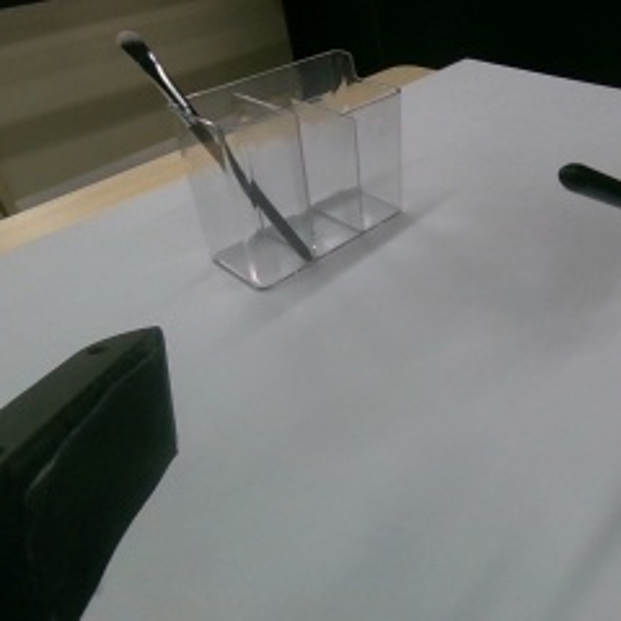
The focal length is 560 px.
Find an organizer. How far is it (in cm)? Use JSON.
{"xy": [291, 146], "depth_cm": 29.9}
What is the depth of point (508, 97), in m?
0.565
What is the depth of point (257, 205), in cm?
30.1
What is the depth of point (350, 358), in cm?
28.6
